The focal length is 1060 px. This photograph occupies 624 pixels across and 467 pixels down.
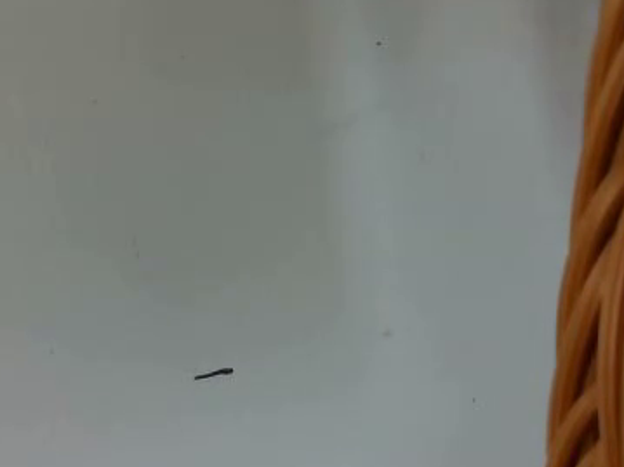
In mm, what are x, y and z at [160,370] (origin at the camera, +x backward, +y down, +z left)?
(-351, 46, 50)

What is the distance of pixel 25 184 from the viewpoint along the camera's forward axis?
327mm

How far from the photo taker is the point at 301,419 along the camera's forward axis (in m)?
0.376

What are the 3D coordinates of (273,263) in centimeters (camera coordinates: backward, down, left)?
(-36.6, 1.0, 1.3)

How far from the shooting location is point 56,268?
333 millimetres

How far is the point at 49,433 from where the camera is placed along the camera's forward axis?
337 millimetres

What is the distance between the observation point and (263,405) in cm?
36.9

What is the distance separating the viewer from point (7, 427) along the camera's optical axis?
331 millimetres

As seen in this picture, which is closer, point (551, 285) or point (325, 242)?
point (325, 242)

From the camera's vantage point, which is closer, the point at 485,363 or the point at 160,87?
the point at 160,87

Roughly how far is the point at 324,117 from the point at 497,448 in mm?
146

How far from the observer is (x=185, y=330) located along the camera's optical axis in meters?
0.354

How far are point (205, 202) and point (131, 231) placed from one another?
2.7 cm

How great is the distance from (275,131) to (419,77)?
0.193ft

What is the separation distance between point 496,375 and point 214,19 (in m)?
0.171

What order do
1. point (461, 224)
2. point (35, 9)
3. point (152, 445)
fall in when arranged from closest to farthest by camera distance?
1. point (35, 9)
2. point (152, 445)
3. point (461, 224)

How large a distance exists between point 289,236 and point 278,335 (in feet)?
0.114

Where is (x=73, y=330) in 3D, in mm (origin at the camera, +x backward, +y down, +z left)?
(-337, 31, 76)

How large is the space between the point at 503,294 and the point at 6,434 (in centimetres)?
19.0

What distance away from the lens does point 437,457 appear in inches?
15.82

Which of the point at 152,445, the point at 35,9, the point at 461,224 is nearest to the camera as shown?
the point at 35,9

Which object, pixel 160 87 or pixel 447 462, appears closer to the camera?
pixel 160 87

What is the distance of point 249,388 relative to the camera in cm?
36.6
